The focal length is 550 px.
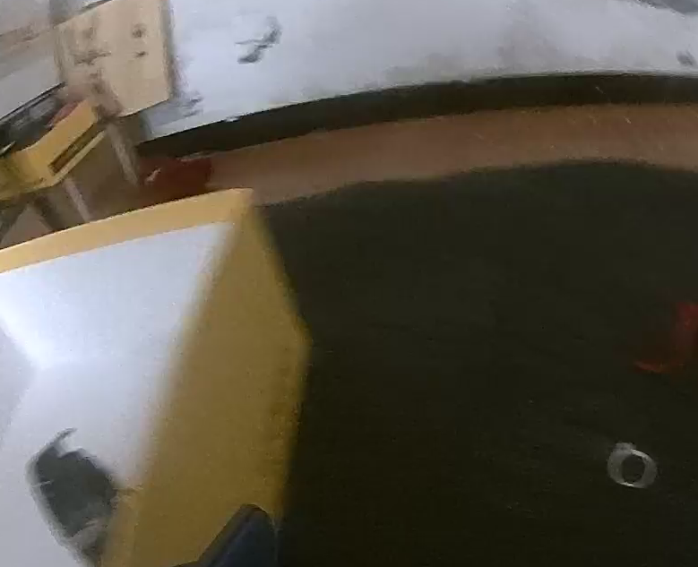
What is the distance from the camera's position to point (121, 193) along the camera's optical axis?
1463mm

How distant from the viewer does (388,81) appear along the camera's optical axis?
1.524m

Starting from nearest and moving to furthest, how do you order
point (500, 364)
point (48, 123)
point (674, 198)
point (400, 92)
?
point (500, 364) → point (674, 198) → point (48, 123) → point (400, 92)

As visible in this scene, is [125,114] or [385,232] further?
[125,114]

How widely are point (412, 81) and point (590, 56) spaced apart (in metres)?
0.518

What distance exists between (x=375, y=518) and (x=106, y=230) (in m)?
0.210

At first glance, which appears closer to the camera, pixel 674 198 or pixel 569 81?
pixel 674 198

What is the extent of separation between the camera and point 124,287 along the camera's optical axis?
1.034ft

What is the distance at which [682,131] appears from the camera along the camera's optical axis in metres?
1.286

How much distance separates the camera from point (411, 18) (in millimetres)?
1396

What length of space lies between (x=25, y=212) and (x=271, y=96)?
2.614 feet

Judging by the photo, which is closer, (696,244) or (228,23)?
(696,244)

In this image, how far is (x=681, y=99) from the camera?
1.378m

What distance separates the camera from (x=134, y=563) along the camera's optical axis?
139mm

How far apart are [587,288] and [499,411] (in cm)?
10.5

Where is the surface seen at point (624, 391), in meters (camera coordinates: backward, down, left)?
(-0.251, 0.054, -0.139)

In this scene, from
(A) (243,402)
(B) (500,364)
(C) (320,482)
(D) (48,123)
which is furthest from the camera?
(D) (48,123)

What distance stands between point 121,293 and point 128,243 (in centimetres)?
4.2

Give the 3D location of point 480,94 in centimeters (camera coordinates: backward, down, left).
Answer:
(-150.1, -55.7, -35.6)

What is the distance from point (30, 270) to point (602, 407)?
0.353 metres

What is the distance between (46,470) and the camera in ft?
0.744

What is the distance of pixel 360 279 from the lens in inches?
14.38

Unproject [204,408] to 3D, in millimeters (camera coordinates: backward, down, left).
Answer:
(-201, 45, 56)
